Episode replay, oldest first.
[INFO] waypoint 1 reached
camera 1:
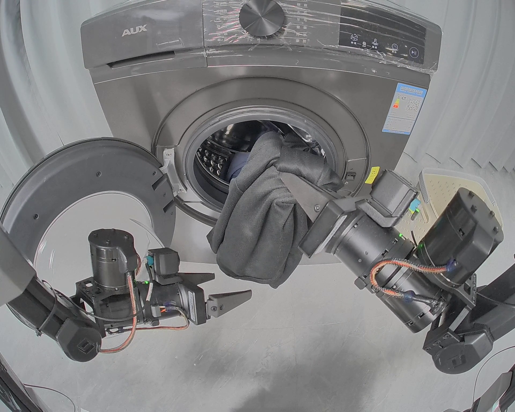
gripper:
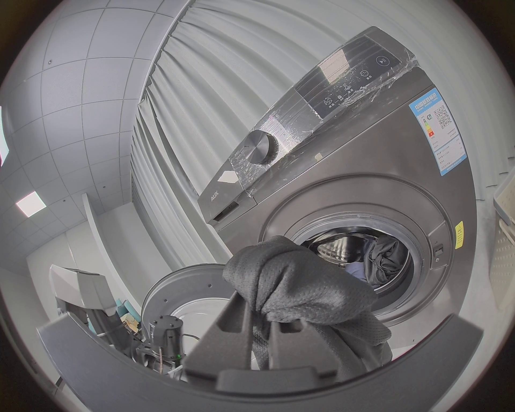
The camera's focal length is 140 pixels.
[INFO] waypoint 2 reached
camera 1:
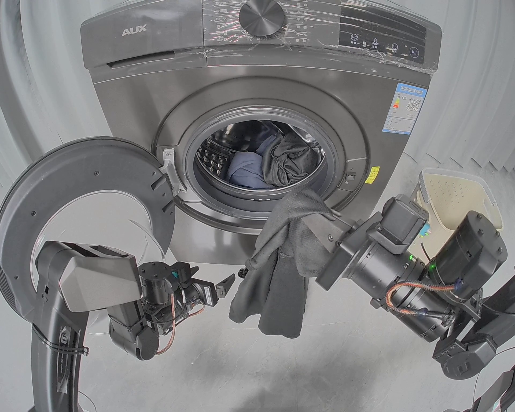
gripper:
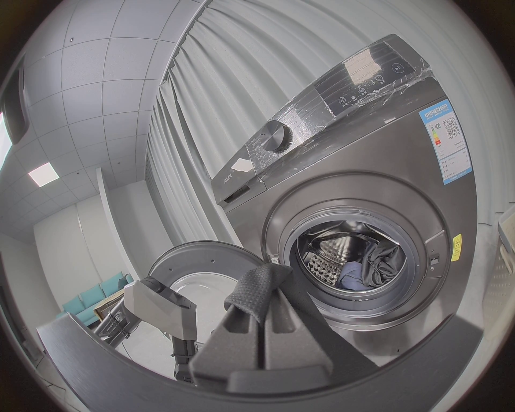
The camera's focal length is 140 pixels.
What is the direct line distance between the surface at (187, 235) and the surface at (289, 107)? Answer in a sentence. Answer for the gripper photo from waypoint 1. Going straight from the surface at (187, 235) to the surface at (289, 107) covers 159 cm.
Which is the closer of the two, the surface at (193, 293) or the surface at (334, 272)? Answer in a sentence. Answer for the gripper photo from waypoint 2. Between the surface at (193, 293) and the surface at (334, 272), the one closer to the camera is the surface at (193, 293).
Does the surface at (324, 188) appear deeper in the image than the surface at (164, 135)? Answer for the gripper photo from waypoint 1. No.
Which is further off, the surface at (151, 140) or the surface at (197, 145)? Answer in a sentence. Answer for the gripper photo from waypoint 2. Of the surface at (151, 140) and the surface at (197, 145), the more distant from the viewpoint is the surface at (151, 140).
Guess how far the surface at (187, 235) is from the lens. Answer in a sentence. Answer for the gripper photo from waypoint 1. The depth of the surface at (187, 235) is 144 cm.
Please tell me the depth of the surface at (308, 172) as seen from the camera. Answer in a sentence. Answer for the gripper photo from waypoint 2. The depth at the surface at (308, 172) is 24 cm.
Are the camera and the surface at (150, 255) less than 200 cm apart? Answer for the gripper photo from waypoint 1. No.
